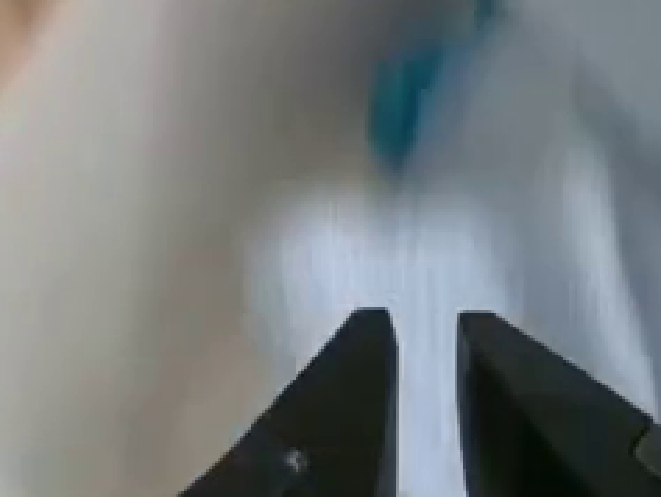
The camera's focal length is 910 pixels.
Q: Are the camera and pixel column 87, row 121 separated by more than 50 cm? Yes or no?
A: no
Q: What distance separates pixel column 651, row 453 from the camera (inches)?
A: approximately 2.7 in
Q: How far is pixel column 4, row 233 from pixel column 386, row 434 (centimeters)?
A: approximately 17.8 cm
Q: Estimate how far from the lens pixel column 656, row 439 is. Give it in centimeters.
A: approximately 7.3 cm
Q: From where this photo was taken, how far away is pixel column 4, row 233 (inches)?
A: approximately 9.0 in
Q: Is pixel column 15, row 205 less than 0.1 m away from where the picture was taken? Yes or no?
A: no
